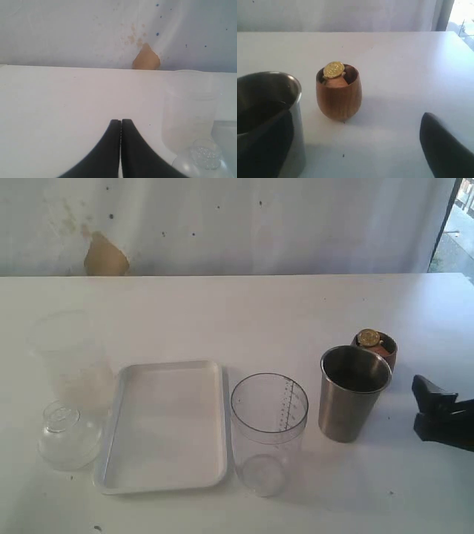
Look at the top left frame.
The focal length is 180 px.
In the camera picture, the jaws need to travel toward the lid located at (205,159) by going down.
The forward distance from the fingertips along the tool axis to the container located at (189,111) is 16.1 cm.
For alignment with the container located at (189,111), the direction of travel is right.
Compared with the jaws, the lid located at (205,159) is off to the right.
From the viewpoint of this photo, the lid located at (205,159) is 27.2 cm away.
